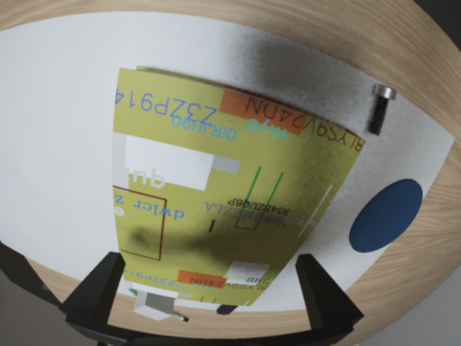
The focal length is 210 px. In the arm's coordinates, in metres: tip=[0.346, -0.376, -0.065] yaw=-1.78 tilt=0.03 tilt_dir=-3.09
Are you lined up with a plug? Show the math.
Plug: pixel (225, 309)
Where the gripper would land: (209, 229)
Error right in the picture ≈ 0.009 m
Error up in the picture ≈ -0.172 m
Picture right, in the arm's axes = (cos(yaw), sin(yaw)) = (cos(-1.78), sin(-1.78)) = (-0.208, -0.978)
Picture up, in the arm's axes = (-sin(yaw), cos(yaw)) = (0.978, -0.208)
Move = error right * picture right + error up * picture up = 0.009 * (-0.208, -0.978) + (-0.172) * (0.978, -0.208) = (-0.170, 0.027) m
Target = tip + move = (0.346, -0.376) + (-0.170, 0.027) = (0.176, -0.349) m
Length of the move = sqrt((-0.170)^2 + 0.027^2) = 0.172 m
Lined up (within 0.02 m)? 0.172 >= 0.02, so no
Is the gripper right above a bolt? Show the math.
Bolt: pixel (381, 107)
Where the gripper would land: (209, 229)
Error right in the picture ≈ 0.109 m
Error up in the picture ≈ 0.082 m
Picture right, in the arm's axes = (cos(yaw), sin(yaw)) = (cos(-1.78), sin(-1.78)) = (-0.208, -0.978)
Picture up, in the arm's axes = (-sin(yaw), cos(yaw)) = (0.978, -0.208)
Move = error right * picture right + error up * picture up = 0.109 * (-0.208, -0.978) + 0.082 * (0.978, -0.208) = (0.058, -0.124) m
Target = tip + move = (0.346, -0.376) + (0.058, -0.124) = (0.404, -0.500) m
Length of the move = sqrt(0.058^2 + (-0.124)^2) = 0.137 m
Lined up (within 0.02 m)? 0.137 >= 0.02, so no
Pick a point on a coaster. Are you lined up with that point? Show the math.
Coaster: pixel (386, 215)
Where the gripper would land: (209, 229)
Error right in the picture ≈ 0.169 m
Error up in the picture ≈ -0.021 m (measured parallel to the ground, though from here the point appears above the landing spot)
Picture right, in the arm's axes = (cos(yaw), sin(yaw)) = (cos(-1.78), sin(-1.78)) = (-0.208, -0.978)
Picture up, in the arm's axes = (-sin(yaw), cos(yaw)) = (0.978, -0.208)
Move = error right * picture right + error up * picture up = 0.169 * (-0.208, -0.978) + (-0.021) * (0.978, -0.208) = (-0.056, -0.161) m
Target = tip + move = (0.346, -0.376) + (-0.056, -0.161) = (0.290, -0.537) m
Length of the move = sqrt((-0.056)^2 + (-0.161)^2) = 0.170 m
Lined up (within 0.02 m)? 0.170 >= 0.02, so no
